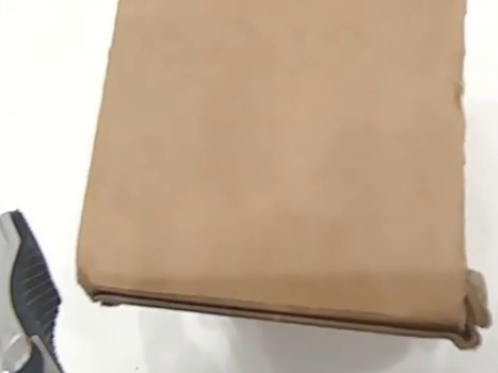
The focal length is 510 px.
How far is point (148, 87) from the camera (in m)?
0.110
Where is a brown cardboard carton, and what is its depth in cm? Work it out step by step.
Position in the image: (278, 152)
Edge pixels: (93, 155), (463, 142)
Span in pixels = √((463 - 93)² + (155 - 142)²) = 370 px
True span ≈ 7.7 cm
Distance = focal length · true span / span in pixels = 510 · 7.7 / 370 = 10.6 cm
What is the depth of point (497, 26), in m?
0.188
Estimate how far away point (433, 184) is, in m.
0.098
